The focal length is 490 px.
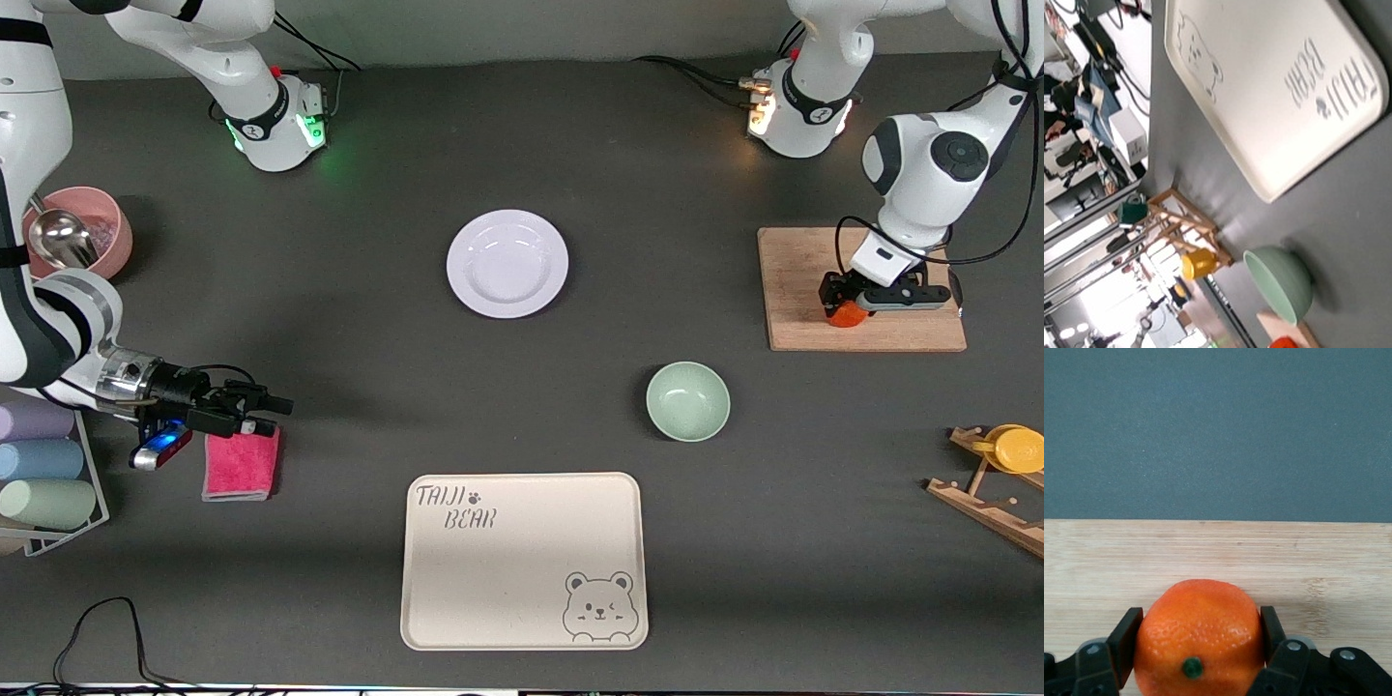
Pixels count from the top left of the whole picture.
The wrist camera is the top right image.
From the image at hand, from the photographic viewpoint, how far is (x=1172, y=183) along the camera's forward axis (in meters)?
1.320

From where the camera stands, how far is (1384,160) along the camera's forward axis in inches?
15.65

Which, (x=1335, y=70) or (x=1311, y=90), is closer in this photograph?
(x=1335, y=70)

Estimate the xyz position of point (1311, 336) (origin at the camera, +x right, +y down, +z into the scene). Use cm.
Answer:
(17.2, 30.1, 88.6)

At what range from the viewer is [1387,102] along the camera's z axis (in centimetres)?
35.8

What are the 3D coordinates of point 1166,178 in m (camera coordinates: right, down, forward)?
(-0.145, 0.015, 1.386)

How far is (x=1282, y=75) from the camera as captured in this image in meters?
0.469

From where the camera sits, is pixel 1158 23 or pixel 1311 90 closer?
pixel 1311 90

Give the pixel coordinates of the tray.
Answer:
(1264, 52)

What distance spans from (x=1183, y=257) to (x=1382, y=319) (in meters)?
0.685

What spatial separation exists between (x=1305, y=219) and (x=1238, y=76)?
195 mm

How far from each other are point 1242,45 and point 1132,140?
870 mm

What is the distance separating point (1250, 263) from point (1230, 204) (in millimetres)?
166

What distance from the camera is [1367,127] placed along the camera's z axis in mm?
398

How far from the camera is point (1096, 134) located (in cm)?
154.3

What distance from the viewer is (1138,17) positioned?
2.700 feet

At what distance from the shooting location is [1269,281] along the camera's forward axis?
0.754 metres

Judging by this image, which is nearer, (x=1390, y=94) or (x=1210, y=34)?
(x=1390, y=94)
